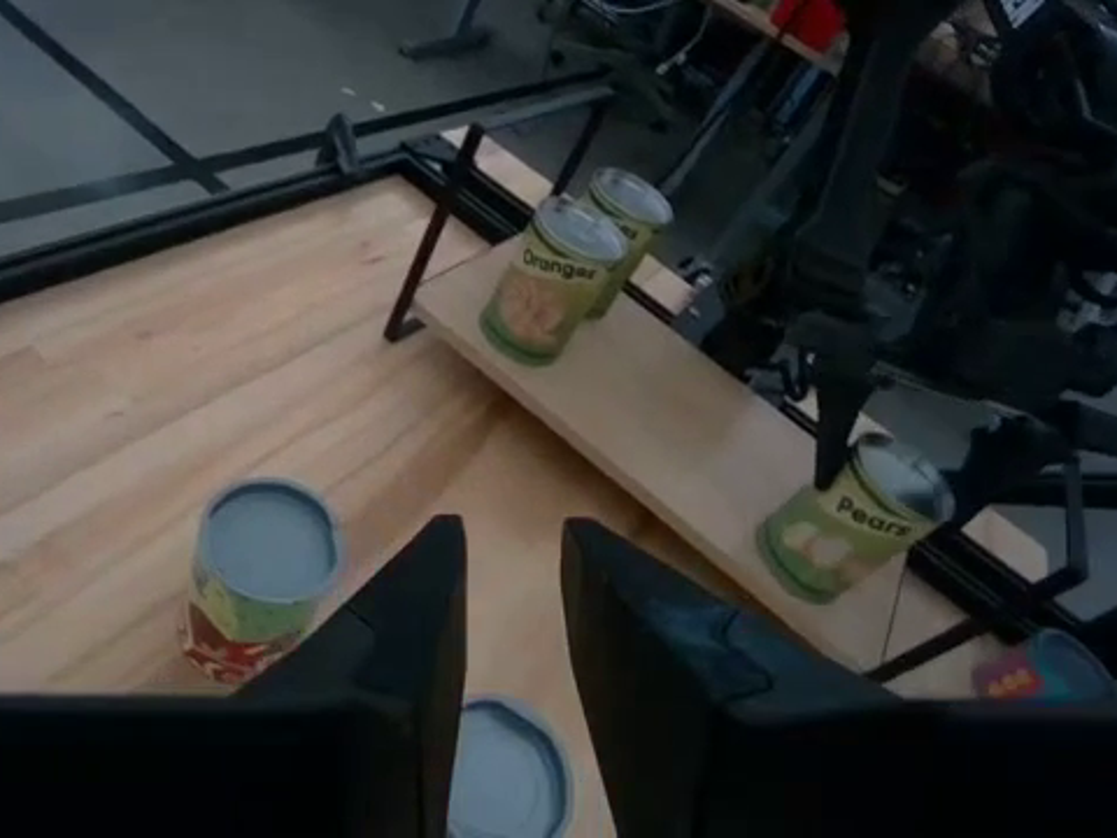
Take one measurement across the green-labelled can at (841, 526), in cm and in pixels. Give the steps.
Real size ≈ 11.6 cm
Edge pixels: (778, 577), (926, 459)
Apparent size = √((926 - 778)² + (577 - 459)²) = 189 px
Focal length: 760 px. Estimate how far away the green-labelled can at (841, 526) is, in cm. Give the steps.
Distance from the camera = focal length × real size / apparent size = 760 × 11.6 / 189 = 46.6 cm
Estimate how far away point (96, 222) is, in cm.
191.3
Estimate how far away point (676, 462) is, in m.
0.542
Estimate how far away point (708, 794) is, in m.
0.060
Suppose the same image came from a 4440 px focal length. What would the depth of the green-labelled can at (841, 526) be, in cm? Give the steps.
Distance from the camera = focal length × real size / apparent size = 4440 × 11.6 / 189 = 272.5 cm
